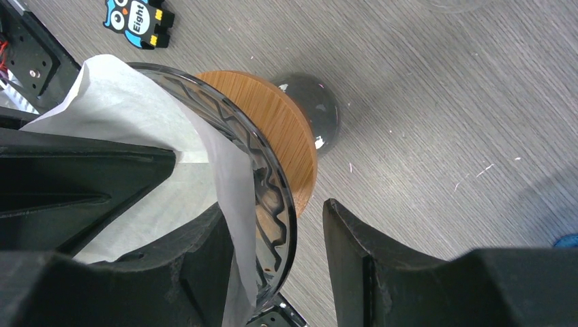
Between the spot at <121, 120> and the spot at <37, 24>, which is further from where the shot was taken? The spot at <37, 24>
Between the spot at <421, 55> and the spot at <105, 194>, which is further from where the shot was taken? The spot at <421, 55>
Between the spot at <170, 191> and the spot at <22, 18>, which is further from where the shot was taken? The spot at <22, 18>
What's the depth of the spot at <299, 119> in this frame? About 0.147 m
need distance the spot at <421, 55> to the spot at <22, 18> About 0.457 m
